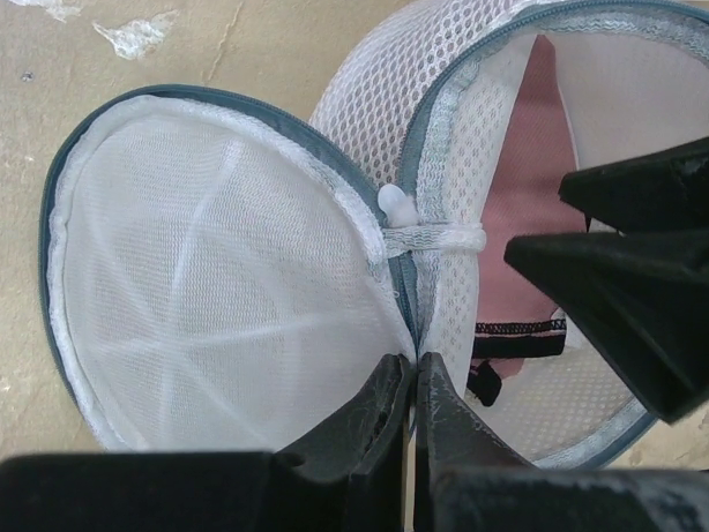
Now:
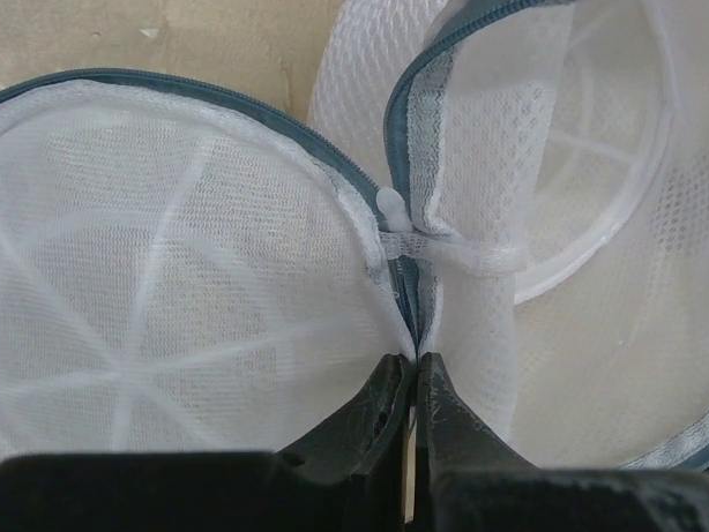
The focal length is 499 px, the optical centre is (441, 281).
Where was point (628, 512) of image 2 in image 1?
on the gripper
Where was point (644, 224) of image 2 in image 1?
hidden
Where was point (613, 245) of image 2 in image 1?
hidden
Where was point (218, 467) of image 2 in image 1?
on the gripper
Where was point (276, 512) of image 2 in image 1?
on the gripper
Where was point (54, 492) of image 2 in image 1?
on the gripper
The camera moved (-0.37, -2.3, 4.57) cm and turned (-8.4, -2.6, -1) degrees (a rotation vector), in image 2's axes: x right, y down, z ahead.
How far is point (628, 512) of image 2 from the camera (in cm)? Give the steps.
Match in image 1: it moves with the camera, so can't triangulate
Depth by eye ≈ 3.1 cm
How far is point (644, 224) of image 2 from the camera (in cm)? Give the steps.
Match in image 1: hidden, so can't triangulate
Depth by eye ≈ 22.7 cm
